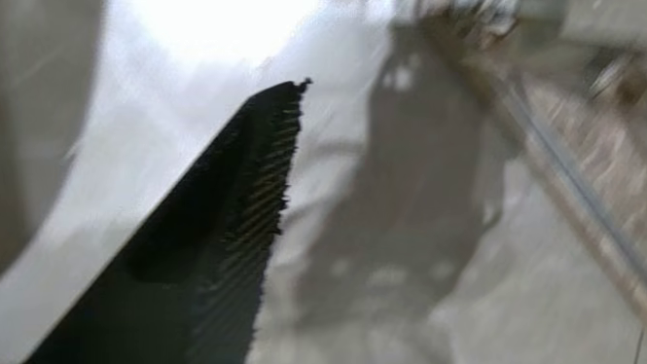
Is the spot at x=256, y=54 less than 26 centimeters away from where the picture was taken? Answer yes or no.
Answer:
no
What distance separates the spot at x=358, y=330 from the camera? A rough figure will do. Tell me briefly.
Answer:
Relative to the camera, the spot at x=358, y=330 sits at a depth of 57 centimeters.
Checking: how far is the spot at x=403, y=346 from my camera right now? A rough figure will do. Tell me briefly.
Answer:
The camera sees the spot at x=403, y=346 at a depth of 58 centimeters.
What's the depth to the spot at x=451, y=209? A rough figure will do. Tell me briefly.
Answer:
The range from the camera to the spot at x=451, y=209 is 56 centimeters.
Camera distance of the spot at x=66, y=97? A rough figure will do. Tell me briefly.
Answer:
Measured from the camera, the spot at x=66, y=97 is 52 centimeters away.
I want to know how far the spot at x=76, y=112 is from the camera. A rough figure will do. Tell me briefly.
Answer:
Seen from the camera, the spot at x=76, y=112 lies at a depth of 53 centimeters.
